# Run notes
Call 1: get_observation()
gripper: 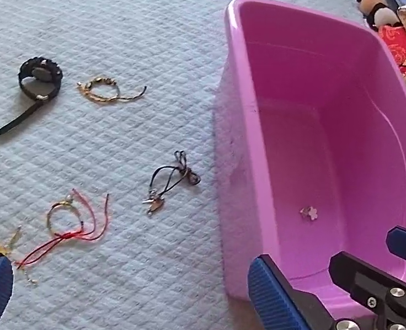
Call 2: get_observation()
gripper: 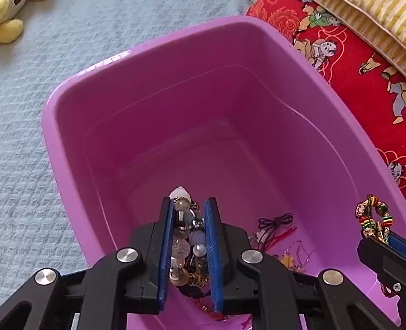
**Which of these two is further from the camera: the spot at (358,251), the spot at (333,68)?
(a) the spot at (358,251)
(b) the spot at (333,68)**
b

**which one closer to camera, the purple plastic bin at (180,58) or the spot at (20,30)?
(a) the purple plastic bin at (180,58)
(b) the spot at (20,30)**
a

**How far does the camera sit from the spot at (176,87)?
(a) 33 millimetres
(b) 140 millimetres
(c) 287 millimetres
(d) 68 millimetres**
c

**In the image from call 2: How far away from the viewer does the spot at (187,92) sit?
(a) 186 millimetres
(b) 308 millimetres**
b

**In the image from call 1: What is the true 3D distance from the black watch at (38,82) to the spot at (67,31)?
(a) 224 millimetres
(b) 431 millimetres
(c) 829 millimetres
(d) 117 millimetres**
d

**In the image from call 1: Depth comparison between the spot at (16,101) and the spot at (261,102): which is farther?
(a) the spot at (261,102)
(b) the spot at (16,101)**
a

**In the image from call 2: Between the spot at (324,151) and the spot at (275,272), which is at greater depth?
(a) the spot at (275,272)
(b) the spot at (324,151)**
b

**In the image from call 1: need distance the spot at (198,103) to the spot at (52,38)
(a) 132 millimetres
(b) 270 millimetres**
b

